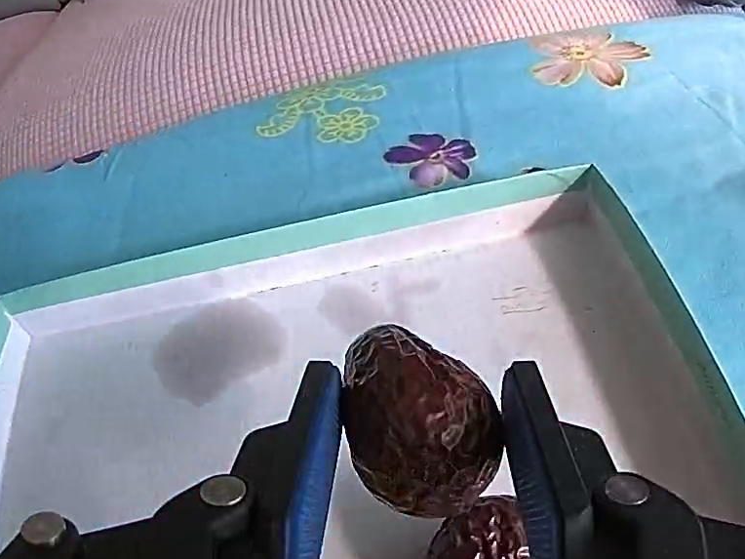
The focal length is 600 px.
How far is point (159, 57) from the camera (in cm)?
46.3
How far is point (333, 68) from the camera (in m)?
0.43
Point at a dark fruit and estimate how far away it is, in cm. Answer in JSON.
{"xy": [420, 419], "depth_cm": 10.9}
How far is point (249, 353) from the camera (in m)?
0.24
